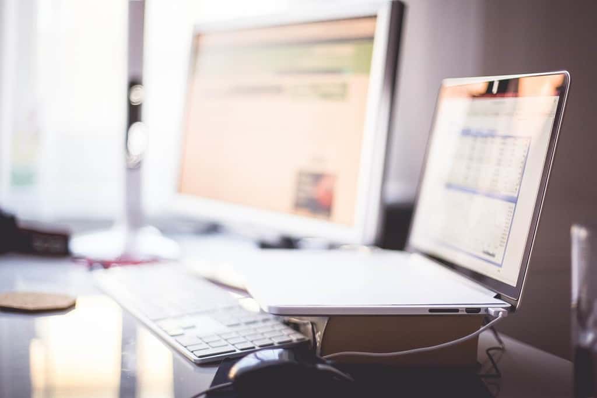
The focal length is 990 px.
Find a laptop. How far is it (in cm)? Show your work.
Location: (447, 214)
Edge pixels: (277, 314), (569, 80)
Size in pixels = sqrt((569 - 277)**2 + (314 - 80)**2) = 374 px
Physical size ~ 38.8 cm
Distance from the camera = focal length * physical size / size in pixels = 990 * 38.8 / 374 = 102.7 cm
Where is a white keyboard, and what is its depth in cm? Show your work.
Location: (193, 312)
Edge pixels: (93, 273), (302, 342)
Size in pixels = sqrt((302 - 93)**2 + (342 - 273)**2) = 220 px
Physical size ~ 23.7 cm
Distance from the camera = focal length * physical size / size in pixels = 990 * 23.7 / 220 = 106.7 cm
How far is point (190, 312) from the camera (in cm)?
107.1
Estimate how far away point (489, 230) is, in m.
1.014
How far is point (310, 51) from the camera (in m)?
1.312
